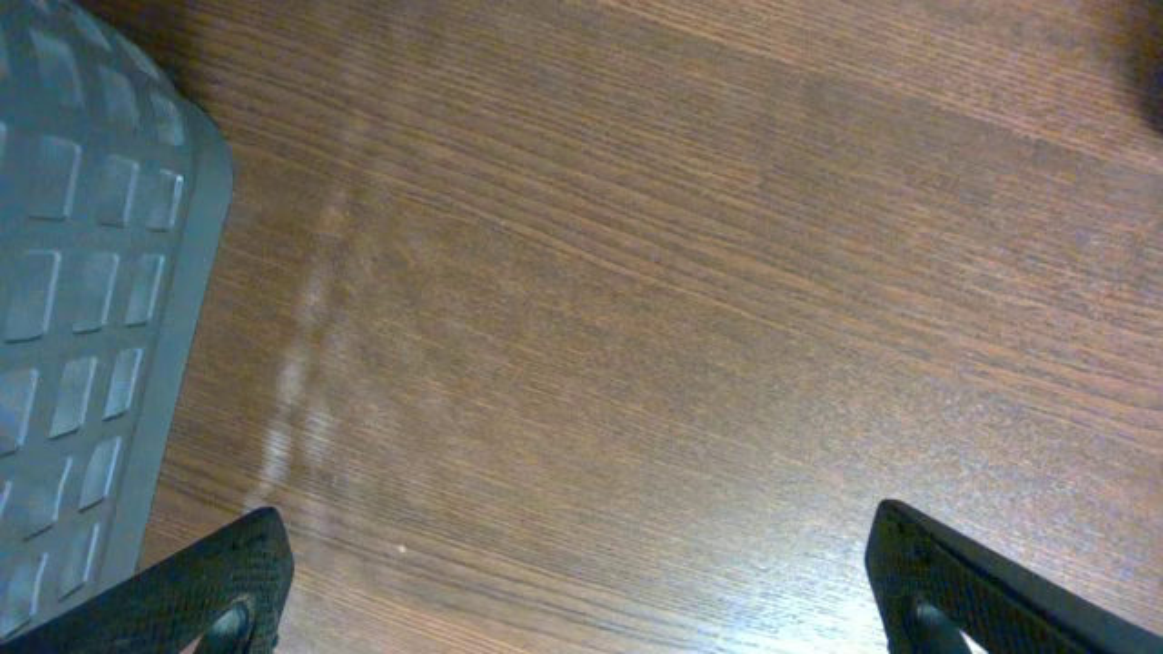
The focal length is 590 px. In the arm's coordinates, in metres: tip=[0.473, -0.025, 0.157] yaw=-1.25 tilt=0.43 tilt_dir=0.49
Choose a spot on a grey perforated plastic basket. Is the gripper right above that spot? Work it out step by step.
Grey perforated plastic basket: pixel (115, 155)
Going straight down, the gripper lands at: (608, 392)
Error right in the image ≈ -0.153 m
Error up in the image ≈ 0.083 m
Image right, in the arm's axes = (cos(yaw), sin(yaw)) = (cos(-1.25), sin(-1.25)) = (0.315, -0.949)
Image up, in the arm's axes = (-sin(yaw), cos(yaw)) = (0.949, 0.315)
Move = error right × image right + error up × image up = -0.153 × (0.315, -0.949) + 0.083 × (0.949, 0.315) = (0.031, 0.171) m
Goal = tip + move = (0.473, -0.025) + (0.031, 0.171) = (0.504, 0.146) m
Distance to move = √(0.031² + 0.171²) = 0.174 m
Lined up (within 0.02 m)? 0.174 ≥ 0.02, so no
